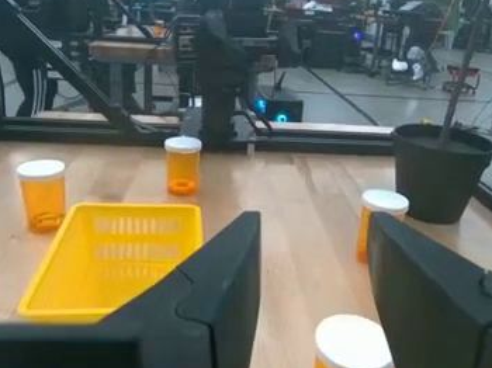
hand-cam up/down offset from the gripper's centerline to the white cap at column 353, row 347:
128 millimeters down
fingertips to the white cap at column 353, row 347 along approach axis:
109 millimeters
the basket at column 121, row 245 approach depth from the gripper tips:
259 millimeters
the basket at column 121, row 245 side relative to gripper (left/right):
left
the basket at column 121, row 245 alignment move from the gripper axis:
141 millimeters to the left and 150 millimeters down
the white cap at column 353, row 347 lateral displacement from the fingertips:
37 millimeters to the right
